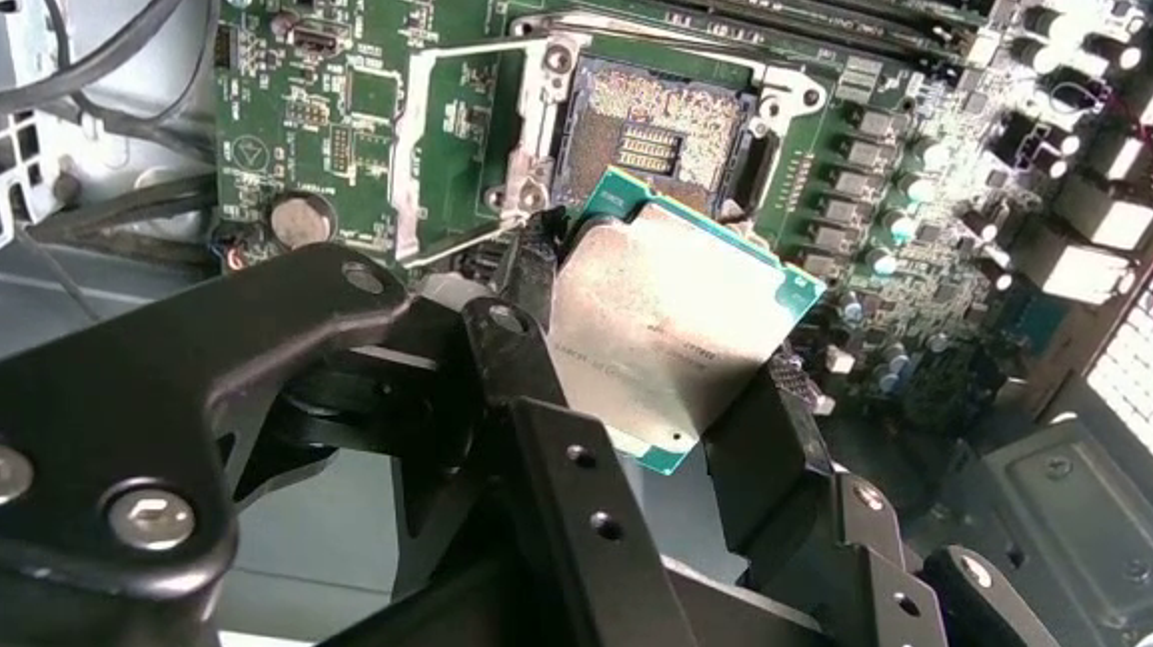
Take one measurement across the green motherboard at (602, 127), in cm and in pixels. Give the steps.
Physical size ≈ 28.3 cm
Opposite edges: (220, 127), (1074, 127)
Apparent size = 1074 - 220 = 854 px
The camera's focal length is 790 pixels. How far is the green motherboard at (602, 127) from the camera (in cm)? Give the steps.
Depth = focal length * physical size / apparent size = 790 * 28.3 / 854 = 26.2 cm
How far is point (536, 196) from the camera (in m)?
0.268
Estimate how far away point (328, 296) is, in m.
0.101
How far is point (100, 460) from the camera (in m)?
0.066
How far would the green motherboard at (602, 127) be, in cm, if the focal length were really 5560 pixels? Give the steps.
Depth = focal length * physical size / apparent size = 5560 * 28.3 / 854 = 184.2 cm
